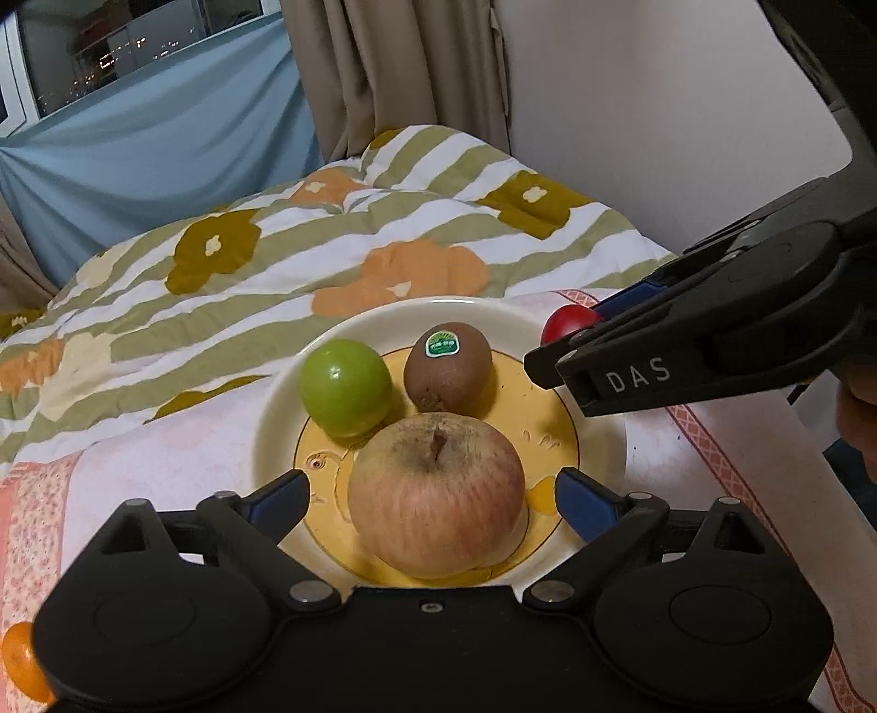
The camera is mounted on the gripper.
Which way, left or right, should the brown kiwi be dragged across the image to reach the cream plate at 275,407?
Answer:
Left.
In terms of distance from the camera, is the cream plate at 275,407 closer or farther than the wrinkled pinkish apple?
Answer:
Farther.
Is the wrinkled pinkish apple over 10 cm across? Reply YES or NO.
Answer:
NO.
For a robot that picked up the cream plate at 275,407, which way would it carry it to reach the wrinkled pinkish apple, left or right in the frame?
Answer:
Right.
